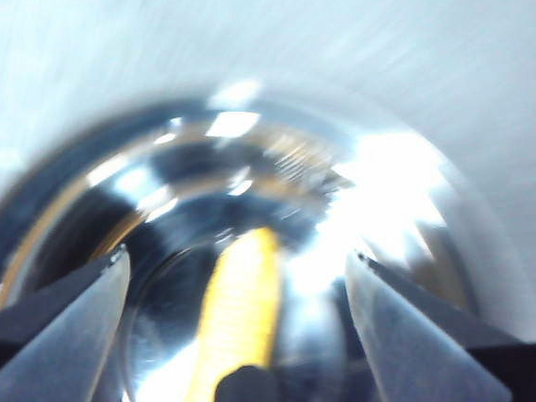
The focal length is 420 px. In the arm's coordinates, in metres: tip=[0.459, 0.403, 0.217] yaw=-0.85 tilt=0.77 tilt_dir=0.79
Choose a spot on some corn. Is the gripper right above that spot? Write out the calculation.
Corn: at (241, 312)
Going straight down, the gripper lands at: (257, 316)
Error right in the image ≈ -0.009 m
Error up in the image ≈ 0.002 m
Image right, in the arm's axes = (cos(yaw), sin(yaw)) = (cos(-0.85), sin(-0.85)) = (0.660, -0.751)
Image up, in the arm's axes = (-sin(yaw), cos(yaw)) = (0.751, 0.660)
Move = error right * image right + error up * image up = -0.009 * (0.660, -0.751) + 0.002 * (0.751, 0.660) = (-0.004, 0.008) m
New position = tip + move = (0.459, 0.403) + (-0.004, 0.008) = (0.455, 0.411) m
Distance to move = sqrt((-0.004)^2 + 0.008^2) = 0.009 m
Lined up (within 0.02 m)? 0.009 < 0.02, so yes
